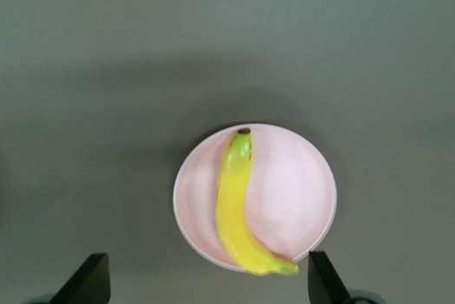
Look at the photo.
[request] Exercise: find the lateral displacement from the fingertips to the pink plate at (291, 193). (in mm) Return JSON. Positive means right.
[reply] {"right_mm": 90}
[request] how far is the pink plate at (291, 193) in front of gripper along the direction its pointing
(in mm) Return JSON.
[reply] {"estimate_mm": 260}
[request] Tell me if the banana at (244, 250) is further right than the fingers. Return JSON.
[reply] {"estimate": true}
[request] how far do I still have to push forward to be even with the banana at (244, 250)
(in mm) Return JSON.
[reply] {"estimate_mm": 245}
